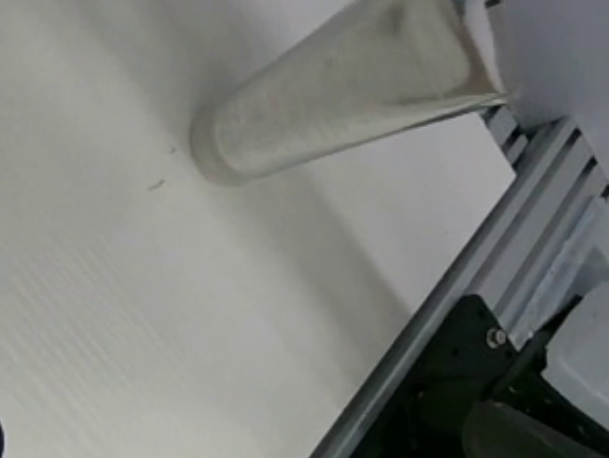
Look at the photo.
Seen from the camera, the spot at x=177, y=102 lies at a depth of 18.4 in.
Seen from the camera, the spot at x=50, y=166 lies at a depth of 16.2 in.
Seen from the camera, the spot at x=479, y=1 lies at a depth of 13.3 in.
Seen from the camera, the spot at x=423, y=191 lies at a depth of 23.1 in.
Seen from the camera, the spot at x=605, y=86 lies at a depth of 26.9 in.
